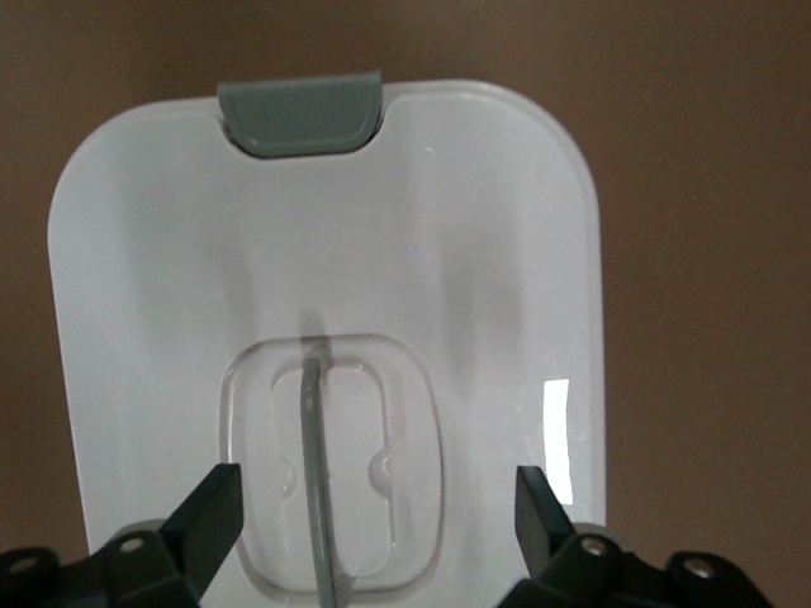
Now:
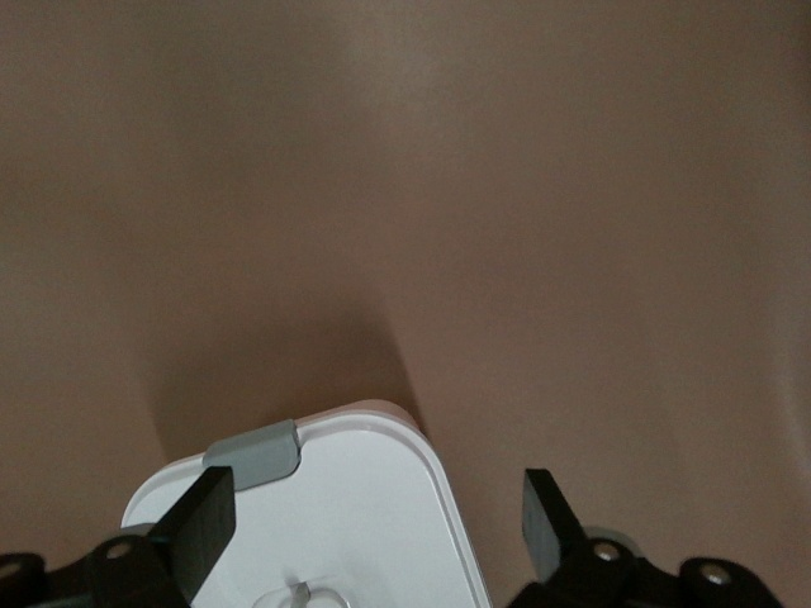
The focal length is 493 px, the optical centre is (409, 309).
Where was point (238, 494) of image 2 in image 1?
[262, 163]
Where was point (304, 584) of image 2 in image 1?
[327, 342]
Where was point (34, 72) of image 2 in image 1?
out of view
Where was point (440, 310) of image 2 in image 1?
[563, 95]
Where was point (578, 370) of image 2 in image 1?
[720, 222]
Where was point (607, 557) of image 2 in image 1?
on the gripper
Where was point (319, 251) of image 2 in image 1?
out of view
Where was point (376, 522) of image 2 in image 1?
[471, 262]
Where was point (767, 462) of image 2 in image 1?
out of view
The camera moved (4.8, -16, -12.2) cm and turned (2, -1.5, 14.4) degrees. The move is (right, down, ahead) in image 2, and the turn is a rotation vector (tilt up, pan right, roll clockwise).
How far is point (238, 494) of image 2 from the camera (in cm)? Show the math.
Same point in image 1: (262, 163)
Lens distortion: small
With the camera's turn undone = (262, 163) rotated by (-2, 1.5, -14.4) degrees = (248, 221)
Disparity in y = 221 - 494 = -273 px
Pixels from centre = 221 - 309 = -88 px
Depth = (focal length * move down - pixels from centre * move ahead) / disparity = (493 * (-16) - (-88) * (-12.2)) / (-273) = (-7888 - 1073.6) / (-273) = -8961.6 / (-273) = 32.8 cm
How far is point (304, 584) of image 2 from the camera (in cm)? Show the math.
Same point in image 1: (327, 342)
Lens distortion: small
With the camera's turn undone = (327, 342) rotated by (-2, 1.5, -14.4) degrees = (353, 377)
Disparity in y = 377 - 584 = -207 px
Pixels from centre = 377 - 309 = 68 px
Depth = (focal length * move down - pixels from centre * move ahead) / disparity = (493 * (-16) - 68 * (-12.2)) / (-207) = (-7888 - (-829.6)) / (-207) = -7058.4 / (-207) = 34.1 cm
